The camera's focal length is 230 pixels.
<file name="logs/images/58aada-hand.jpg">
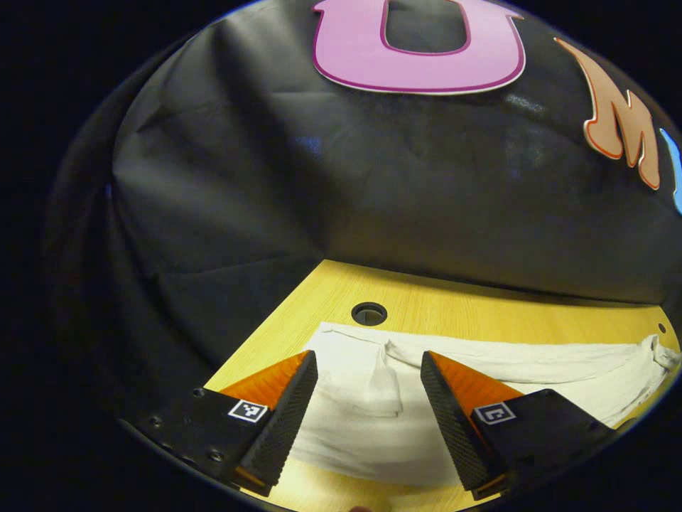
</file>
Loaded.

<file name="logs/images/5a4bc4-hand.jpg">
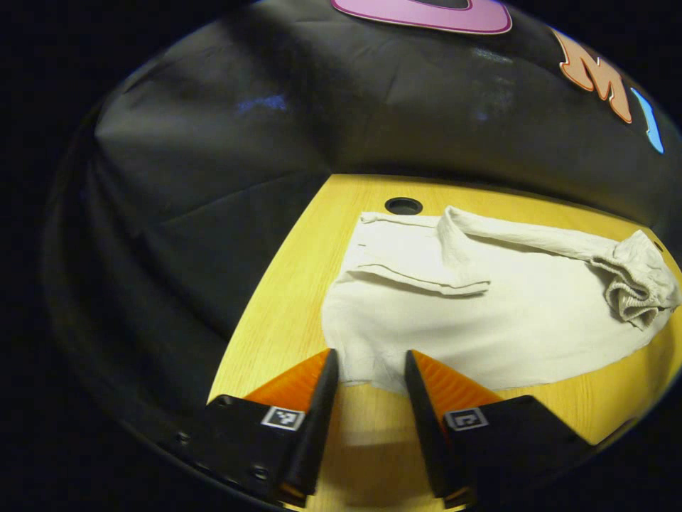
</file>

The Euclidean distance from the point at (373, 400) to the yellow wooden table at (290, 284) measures 14cm.
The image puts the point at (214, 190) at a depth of 32cm.
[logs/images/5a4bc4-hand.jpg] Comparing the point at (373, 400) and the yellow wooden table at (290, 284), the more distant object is the yellow wooden table at (290, 284).
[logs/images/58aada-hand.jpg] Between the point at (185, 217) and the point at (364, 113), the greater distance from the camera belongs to the point at (185, 217).
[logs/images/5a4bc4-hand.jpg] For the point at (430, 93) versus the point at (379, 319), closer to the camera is the point at (379, 319).
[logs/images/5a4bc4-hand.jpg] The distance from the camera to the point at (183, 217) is 32cm.
